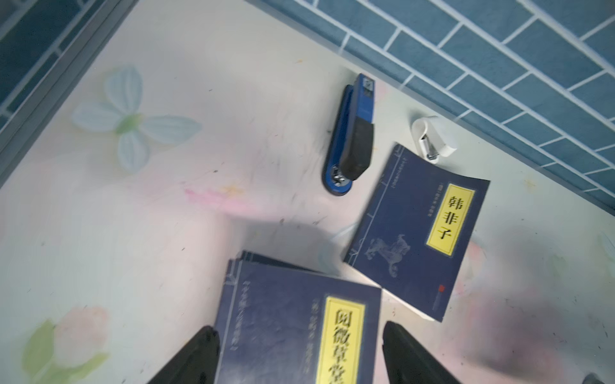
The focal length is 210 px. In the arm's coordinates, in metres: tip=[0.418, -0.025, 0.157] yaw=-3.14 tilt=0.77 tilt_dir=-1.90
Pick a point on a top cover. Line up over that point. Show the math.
Top cover: pixel (292, 332)
Where the gripper would land: (268, 296)
Offset right in the picture ≈ 0.021 m
Offset up in the picture ≈ -0.027 m
Picture right, in the arm's axes = (cos(yaw), sin(yaw)) = (cos(-3.14), sin(-3.14)) = (-1.000, -0.002)
Picture up, in the arm's axes = (-sin(yaw), cos(yaw)) = (0.002, -1.000)
Move = offset right · picture right + offset up · picture up = 0.021 · (-1.000, -0.002) + (-0.027) · (0.002, -1.000) = (-0.021, 0.027) m
Target = tip + move = (0.418, -0.025) + (-0.021, 0.027) = (0.397, 0.002) m
Distance to move = √((-0.021)² + 0.027²) = 0.034 m
Lined up to begin with (within 0.02 m)? 0.034 ≥ 0.02, so no
